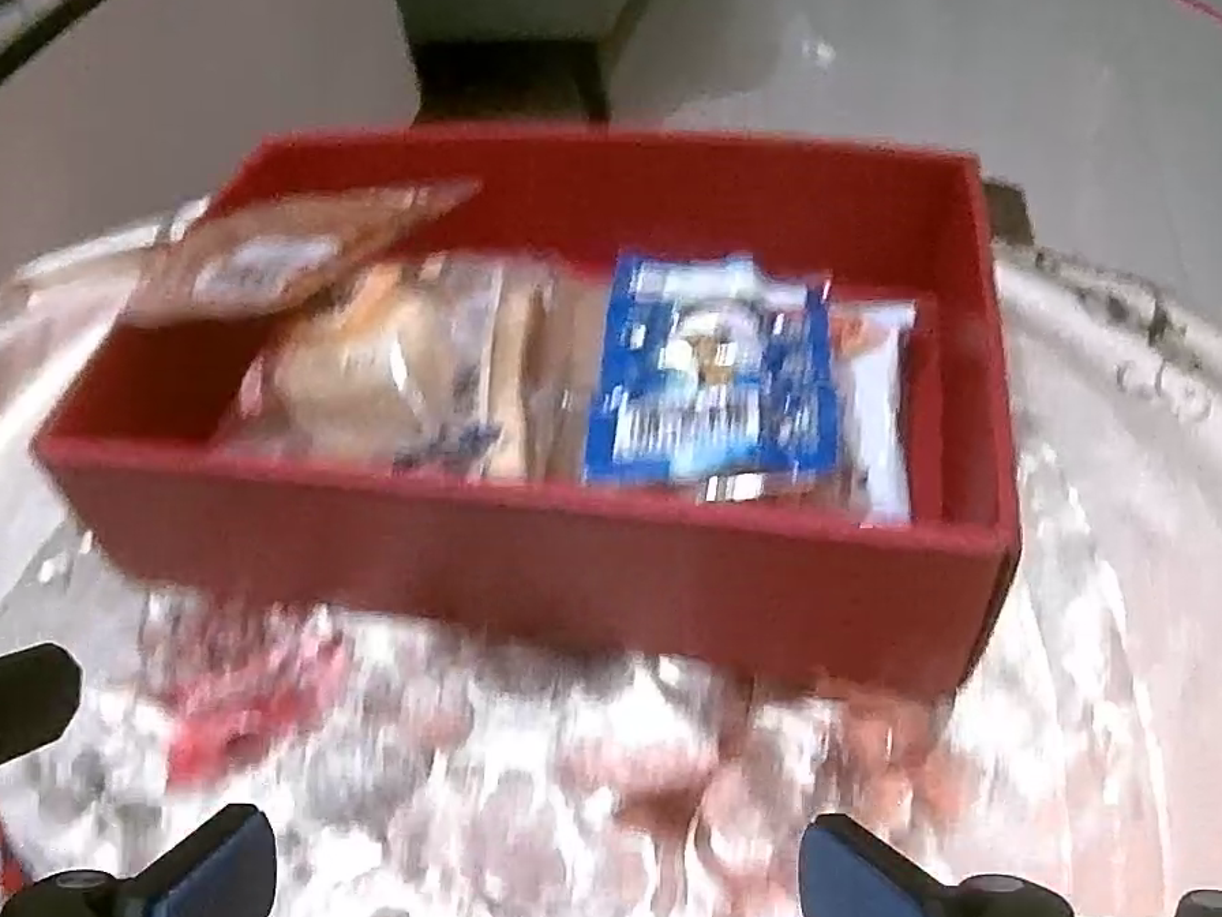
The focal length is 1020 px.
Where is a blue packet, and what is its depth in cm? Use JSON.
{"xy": [716, 358], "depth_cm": 28.0}
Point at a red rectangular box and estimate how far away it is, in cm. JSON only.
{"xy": [776, 591], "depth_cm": 25.3}
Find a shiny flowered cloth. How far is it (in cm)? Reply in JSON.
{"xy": [1200, 691], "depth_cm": 26.2}
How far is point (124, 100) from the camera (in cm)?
50.3
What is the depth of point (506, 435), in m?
0.323
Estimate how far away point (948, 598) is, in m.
0.236
